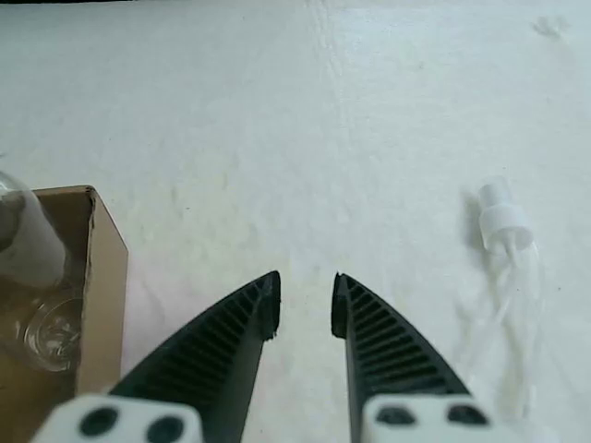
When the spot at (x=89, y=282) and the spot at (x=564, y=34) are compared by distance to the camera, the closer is the spot at (x=89, y=282).
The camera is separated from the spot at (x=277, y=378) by 18.5 centimeters.
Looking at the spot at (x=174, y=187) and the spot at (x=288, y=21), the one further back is the spot at (x=288, y=21).
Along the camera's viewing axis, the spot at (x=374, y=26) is 34.8 centimeters out.
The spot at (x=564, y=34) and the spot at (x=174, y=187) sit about 35.3 centimeters from each other.
